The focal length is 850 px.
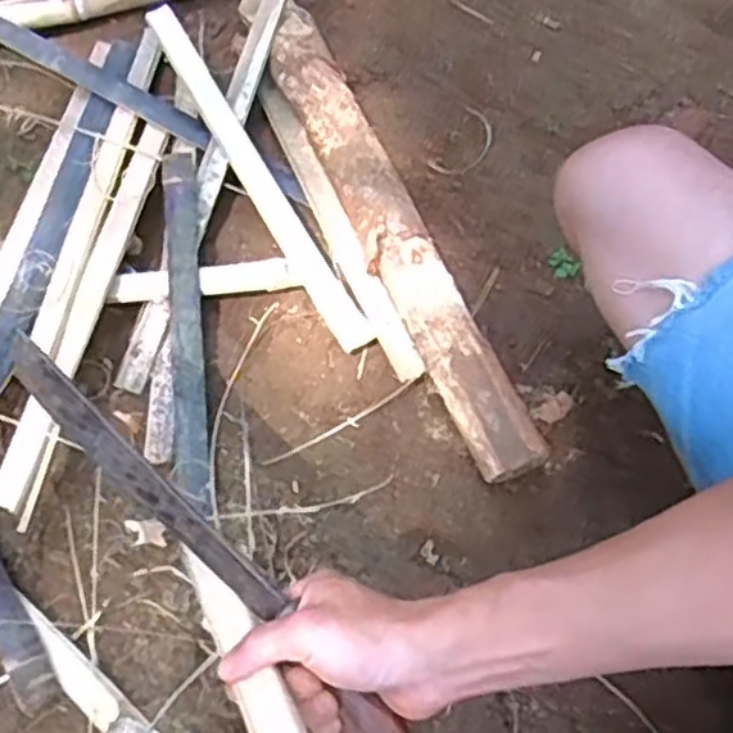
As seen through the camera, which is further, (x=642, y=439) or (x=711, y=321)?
(x=642, y=439)

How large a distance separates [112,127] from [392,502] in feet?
1.593

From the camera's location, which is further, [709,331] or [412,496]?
[412,496]

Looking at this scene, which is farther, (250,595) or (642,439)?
(642,439)

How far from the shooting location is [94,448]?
55.5 cm

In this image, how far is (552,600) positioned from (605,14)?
75.5 cm

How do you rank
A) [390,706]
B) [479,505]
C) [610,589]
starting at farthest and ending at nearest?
[479,505] → [390,706] → [610,589]

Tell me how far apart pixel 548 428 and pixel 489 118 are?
1.142 ft

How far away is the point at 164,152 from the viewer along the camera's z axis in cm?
88.3

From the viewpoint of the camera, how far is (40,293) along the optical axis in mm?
798

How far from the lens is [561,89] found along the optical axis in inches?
36.35

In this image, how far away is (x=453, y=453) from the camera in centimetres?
79.6

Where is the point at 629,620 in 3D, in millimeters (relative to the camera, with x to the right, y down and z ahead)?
(130, 124, 431)

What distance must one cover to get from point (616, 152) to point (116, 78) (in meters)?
0.588

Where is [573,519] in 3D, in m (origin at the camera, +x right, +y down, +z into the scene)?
(0.186, 0.136, 0.780)

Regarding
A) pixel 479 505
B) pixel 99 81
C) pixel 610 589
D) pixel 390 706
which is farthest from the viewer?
pixel 99 81

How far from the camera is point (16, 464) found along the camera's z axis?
72.2 centimetres

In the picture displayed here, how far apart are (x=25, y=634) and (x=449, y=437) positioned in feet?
1.322

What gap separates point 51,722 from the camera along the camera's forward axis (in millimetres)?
734

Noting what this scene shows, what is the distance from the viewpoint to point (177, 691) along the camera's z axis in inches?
29.06

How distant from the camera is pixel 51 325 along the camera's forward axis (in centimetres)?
79.9

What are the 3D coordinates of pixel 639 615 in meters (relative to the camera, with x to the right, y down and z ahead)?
(0.134, 0.121, 0.429)

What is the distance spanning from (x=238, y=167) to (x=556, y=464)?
43.1 centimetres
